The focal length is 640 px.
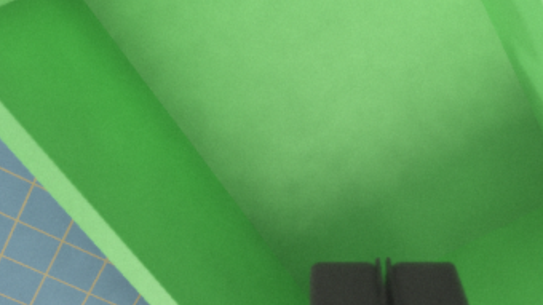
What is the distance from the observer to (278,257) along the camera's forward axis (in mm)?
245

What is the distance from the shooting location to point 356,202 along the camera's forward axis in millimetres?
234

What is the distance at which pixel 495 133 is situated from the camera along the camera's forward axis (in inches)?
8.69

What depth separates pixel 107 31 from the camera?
0.704ft

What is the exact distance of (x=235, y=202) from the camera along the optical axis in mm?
236
